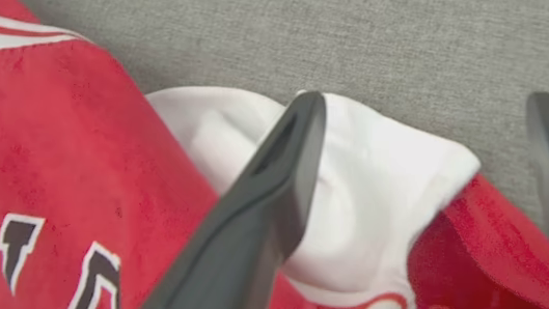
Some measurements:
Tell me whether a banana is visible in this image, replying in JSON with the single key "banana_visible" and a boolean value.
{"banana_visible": false}
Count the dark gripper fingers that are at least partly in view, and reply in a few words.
Two gripper fingers
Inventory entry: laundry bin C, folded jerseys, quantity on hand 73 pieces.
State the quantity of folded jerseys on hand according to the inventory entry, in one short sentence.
There are 73 pieces on hand.
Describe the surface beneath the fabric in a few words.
A plain grey, fabric-like surface
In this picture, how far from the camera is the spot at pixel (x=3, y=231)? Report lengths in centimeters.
19.5
